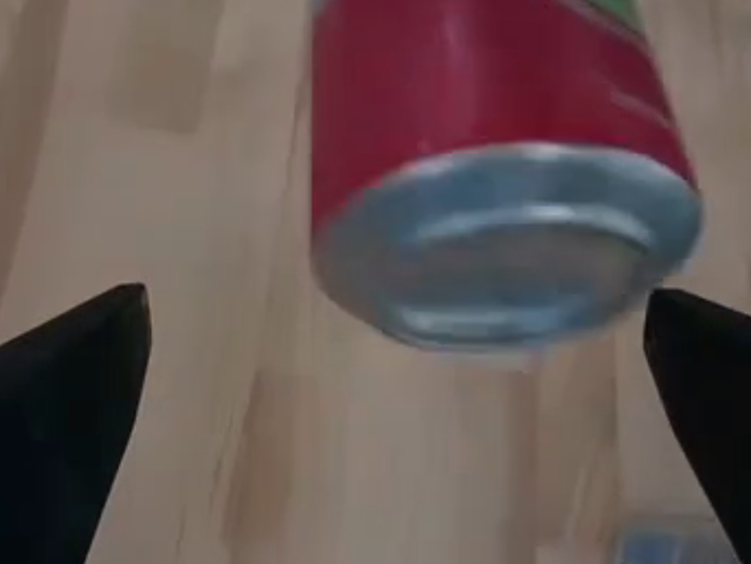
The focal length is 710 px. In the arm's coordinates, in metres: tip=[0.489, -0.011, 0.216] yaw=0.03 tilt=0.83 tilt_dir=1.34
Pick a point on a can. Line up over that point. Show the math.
Can: at (510, 216)
Where the gripper would land: (238, 464)
Offset right in the picture: about 0.008 m
Offset up in the picture: about 0.013 m
Picture right, in the arm's axes = (cos(yaw), sin(yaw)) = (cos(0.03), sin(0.03)) = (1.000, 0.030)
Picture up, in the arm's axes = (-sin(yaw), cos(yaw)) = (-0.030, 1.000)
Move = offset right * picture right + offset up * picture up = 0.008 * (1.000, 0.030) + 0.013 * (-0.030, 1.000) = (0.008, 0.013) m
New position = tip + move = (0.489, -0.011) + (0.008, 0.013) = (0.497, 0.002) m
Distance to move = sqrt(0.008^2 + 0.013^2) = 0.015 m
Lined up to begin with (within 0.02 m)? 0.015 < 0.02, so yes
